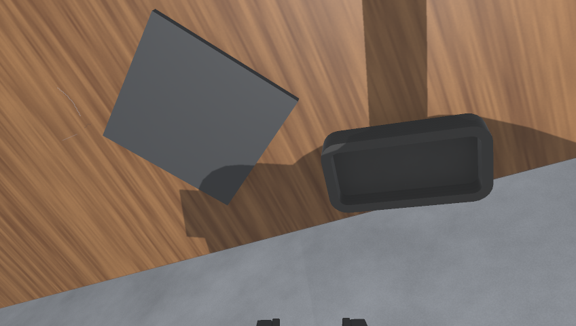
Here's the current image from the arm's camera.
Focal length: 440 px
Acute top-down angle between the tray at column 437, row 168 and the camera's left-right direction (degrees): 13
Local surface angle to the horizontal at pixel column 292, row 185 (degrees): 0
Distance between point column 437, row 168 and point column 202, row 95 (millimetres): 111
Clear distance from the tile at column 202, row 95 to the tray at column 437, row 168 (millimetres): 21
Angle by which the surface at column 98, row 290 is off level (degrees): 90
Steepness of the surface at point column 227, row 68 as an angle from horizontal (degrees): 0
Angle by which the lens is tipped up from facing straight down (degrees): 33
